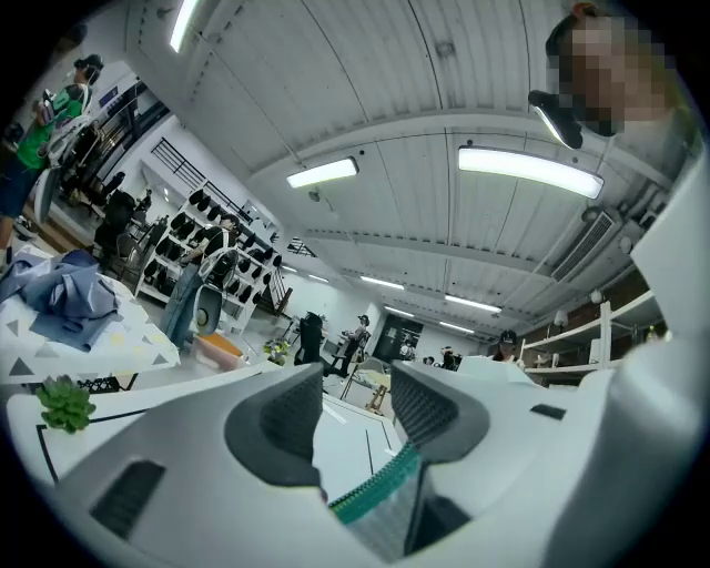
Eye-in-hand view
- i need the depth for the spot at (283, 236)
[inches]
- Approximately 148.5 inches.
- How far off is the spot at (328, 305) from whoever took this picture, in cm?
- Approximately 469.2 centimeters.
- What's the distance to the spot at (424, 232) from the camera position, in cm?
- Approximately 253.5 centimeters.
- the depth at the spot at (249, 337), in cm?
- Approximately 293.3 centimeters.
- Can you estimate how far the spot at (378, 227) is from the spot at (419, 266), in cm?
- Approximately 128.4 centimeters.
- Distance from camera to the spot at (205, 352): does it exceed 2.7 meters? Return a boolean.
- False
